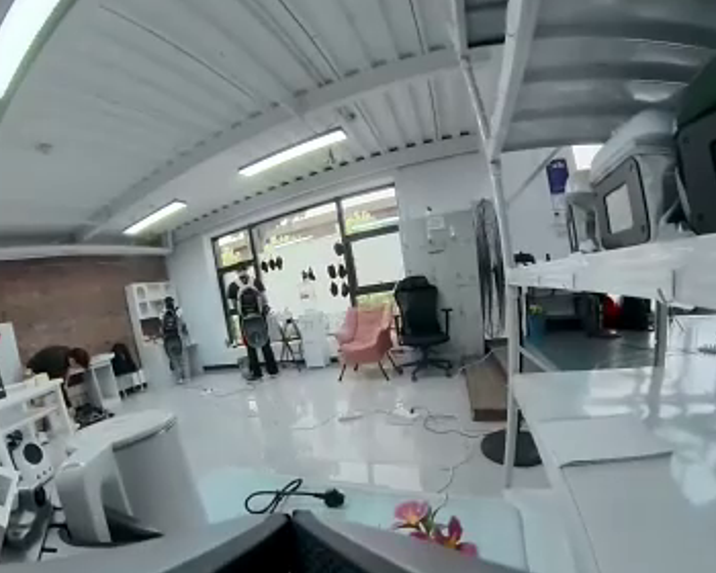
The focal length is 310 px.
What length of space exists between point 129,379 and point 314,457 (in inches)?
146.35

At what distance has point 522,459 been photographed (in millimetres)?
1515

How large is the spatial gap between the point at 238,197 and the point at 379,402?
12.133ft

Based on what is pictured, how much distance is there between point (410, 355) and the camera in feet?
12.27

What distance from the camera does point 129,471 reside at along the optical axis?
0.671ft

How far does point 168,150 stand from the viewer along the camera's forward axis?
292.5 centimetres

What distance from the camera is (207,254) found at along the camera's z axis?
4.67 metres

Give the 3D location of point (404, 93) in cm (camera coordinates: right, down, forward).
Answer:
(49.2, -189.8, 297.1)

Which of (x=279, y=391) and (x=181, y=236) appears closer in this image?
(x=279, y=391)

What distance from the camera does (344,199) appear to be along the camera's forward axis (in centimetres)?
453.8

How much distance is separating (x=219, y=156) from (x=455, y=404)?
338.6 cm

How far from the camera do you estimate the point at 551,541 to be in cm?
78.9

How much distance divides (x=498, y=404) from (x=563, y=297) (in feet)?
8.12

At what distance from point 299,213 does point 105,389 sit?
390.8 centimetres

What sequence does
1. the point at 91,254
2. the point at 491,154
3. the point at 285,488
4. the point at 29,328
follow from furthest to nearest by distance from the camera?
the point at 91,254
the point at 29,328
the point at 491,154
the point at 285,488

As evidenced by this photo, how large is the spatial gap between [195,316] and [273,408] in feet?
8.83

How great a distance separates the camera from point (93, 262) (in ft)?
12.16

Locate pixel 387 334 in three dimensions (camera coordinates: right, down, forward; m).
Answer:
(0.352, 0.547, 3.598)

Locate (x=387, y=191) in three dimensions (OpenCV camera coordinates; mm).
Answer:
(424, -1323, 4422)

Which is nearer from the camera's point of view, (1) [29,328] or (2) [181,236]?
(1) [29,328]

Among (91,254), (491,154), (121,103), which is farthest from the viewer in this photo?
(91,254)

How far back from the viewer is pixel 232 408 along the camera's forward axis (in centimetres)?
296.0

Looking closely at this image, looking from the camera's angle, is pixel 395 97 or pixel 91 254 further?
pixel 91 254
